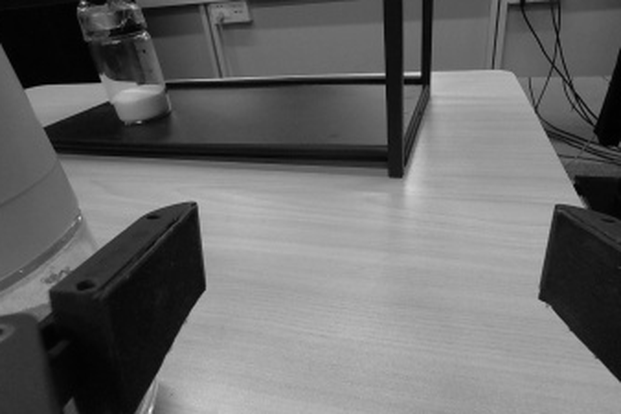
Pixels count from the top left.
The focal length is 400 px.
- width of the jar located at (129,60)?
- 2.3 inches.
